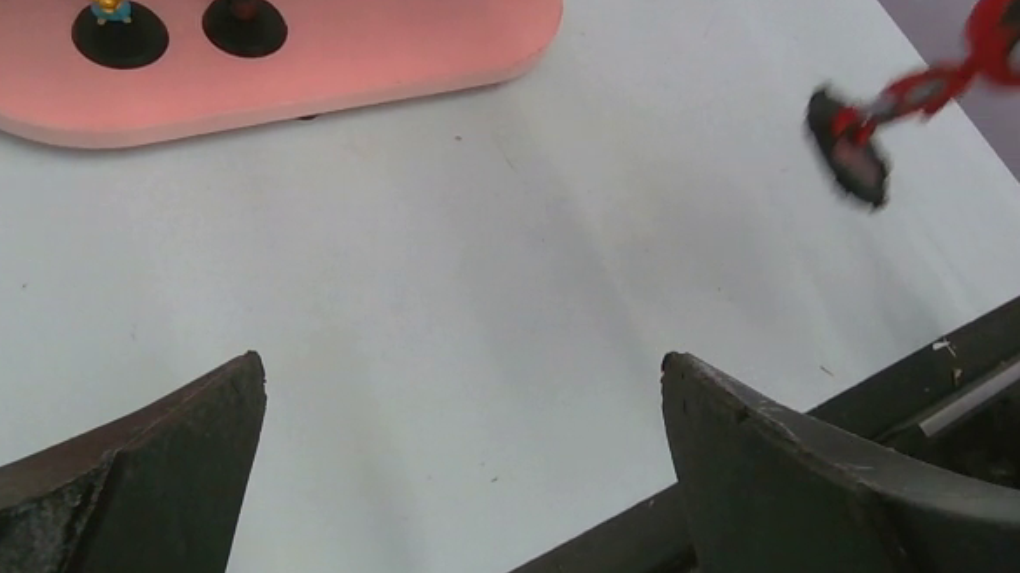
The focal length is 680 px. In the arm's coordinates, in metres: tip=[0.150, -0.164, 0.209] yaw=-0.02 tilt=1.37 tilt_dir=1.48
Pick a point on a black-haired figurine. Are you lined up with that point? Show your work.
Black-haired figurine: at (243, 25)
Going straight down, the gripper lands at: (334, 517)
Offset right in the image ≈ -0.078 m
Offset up in the image ≈ 0.260 m
Image right, in the arm's axes = (cos(yaw), sin(yaw)) = (cos(-0.02), sin(-0.02)) = (1.000, -0.020)
Image up, in the arm's axes = (-sin(yaw), cos(yaw)) = (0.020, 1.000)
Move = offset right × image right + offset up × image up = -0.078 × (1.000, -0.020) + 0.260 × (0.020, 1.000) = (-0.073, 0.262) m
Target = tip + move = (0.150, -0.164) + (-0.073, 0.262) = (0.077, 0.098) m
Length of the move = √((-0.073)² + 0.262²) = 0.272 m
Lined up (within 0.02 m)? 0.272 ≥ 0.02, so no
